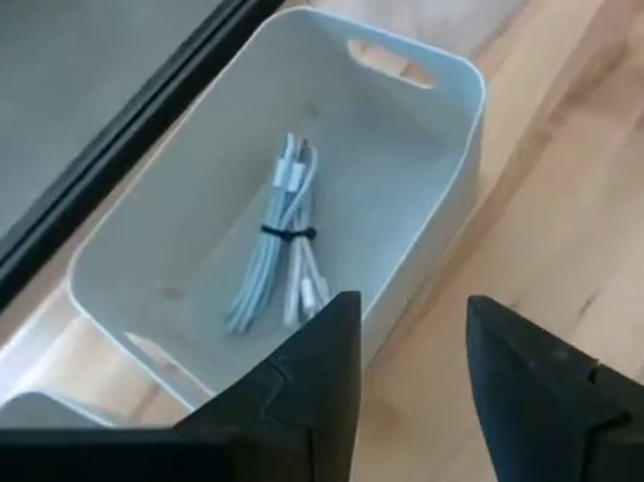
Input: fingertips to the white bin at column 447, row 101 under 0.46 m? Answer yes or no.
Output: yes
